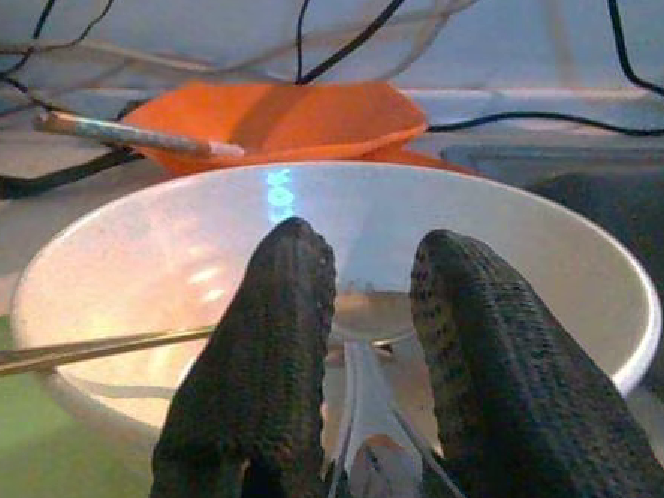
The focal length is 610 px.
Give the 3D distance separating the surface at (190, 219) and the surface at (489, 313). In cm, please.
~16.1 centimetres

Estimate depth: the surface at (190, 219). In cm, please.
~21.6 centimetres

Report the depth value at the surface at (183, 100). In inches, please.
~16.4 inches

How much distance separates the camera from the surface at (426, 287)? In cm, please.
~9.1 centimetres

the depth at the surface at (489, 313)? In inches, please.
~2.8 inches

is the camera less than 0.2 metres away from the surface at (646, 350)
yes

